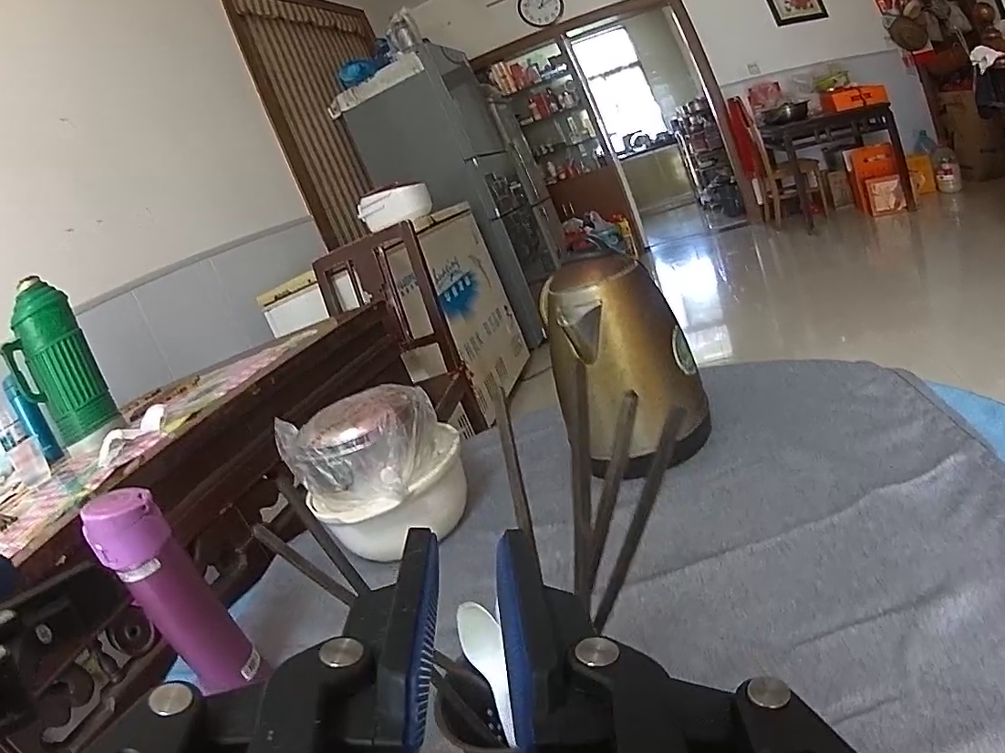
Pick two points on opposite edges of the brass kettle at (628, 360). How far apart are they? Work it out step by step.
Actual size ≈ 13.9 cm
Endpoints: (555, 385), (687, 341)
Apparent size = √((687 − 555)² + (385 − 341)²) = 139 px
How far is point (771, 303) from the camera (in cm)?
233.7
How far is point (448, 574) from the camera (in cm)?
51.8
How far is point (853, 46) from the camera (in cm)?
290.3
